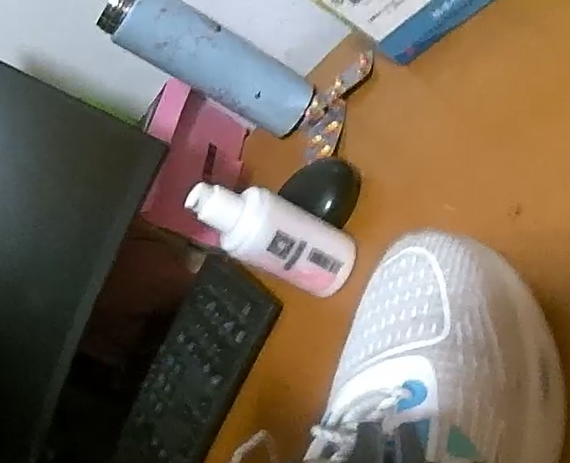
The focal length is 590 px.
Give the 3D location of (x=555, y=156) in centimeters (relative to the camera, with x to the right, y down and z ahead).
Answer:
(13.3, -4.0, 27.4)

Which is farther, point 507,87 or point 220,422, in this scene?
point 220,422

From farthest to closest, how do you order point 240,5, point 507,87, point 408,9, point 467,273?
point 240,5
point 408,9
point 507,87
point 467,273

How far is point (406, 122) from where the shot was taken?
409mm

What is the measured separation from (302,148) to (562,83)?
11.07 inches

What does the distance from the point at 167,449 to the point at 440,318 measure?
32.6cm

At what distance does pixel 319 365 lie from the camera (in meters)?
0.366

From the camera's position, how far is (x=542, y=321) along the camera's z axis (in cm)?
21.9

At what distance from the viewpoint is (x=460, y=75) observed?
1.241 ft

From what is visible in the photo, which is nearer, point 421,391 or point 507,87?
point 421,391

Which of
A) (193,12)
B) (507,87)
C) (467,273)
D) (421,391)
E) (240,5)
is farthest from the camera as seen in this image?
(240,5)

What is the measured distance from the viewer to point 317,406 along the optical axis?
349 mm

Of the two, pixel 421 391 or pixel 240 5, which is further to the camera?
pixel 240 5

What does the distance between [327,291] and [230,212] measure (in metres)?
0.084

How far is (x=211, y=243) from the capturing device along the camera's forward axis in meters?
0.571

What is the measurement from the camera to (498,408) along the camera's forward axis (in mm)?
182

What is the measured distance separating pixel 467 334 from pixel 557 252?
7.8 centimetres

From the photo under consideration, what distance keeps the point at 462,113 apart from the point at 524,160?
0.077m

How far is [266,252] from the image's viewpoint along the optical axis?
358 millimetres

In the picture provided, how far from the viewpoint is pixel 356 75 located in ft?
1.681

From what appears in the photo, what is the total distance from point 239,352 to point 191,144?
278 millimetres

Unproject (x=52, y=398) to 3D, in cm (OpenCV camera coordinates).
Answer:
(-19.5, 13.0, 44.9)

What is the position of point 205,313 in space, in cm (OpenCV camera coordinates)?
(-6.8, 6.7, 49.2)
